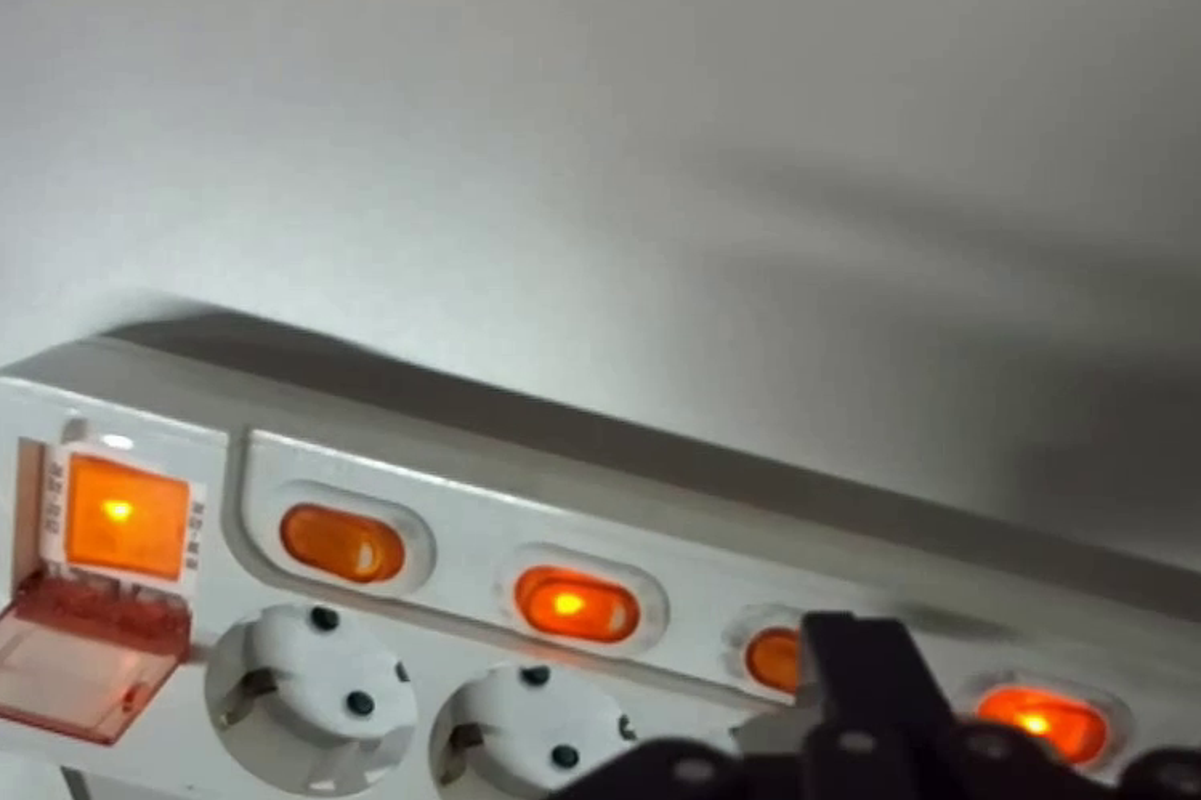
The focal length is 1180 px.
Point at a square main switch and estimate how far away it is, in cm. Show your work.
Location: (125, 515)
Endpoints: (65, 507), (186, 532)
Span in pixels = √((186 − 65)² + (532 − 507)²) = 124 px
True span ≈ 2.2 cm
Depth = focal length × true span / span in pixels = 1180 × 2.2 / 124 = 20.9 cm
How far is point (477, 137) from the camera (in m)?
0.214
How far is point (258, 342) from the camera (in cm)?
23.1
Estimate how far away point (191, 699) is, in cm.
21.6
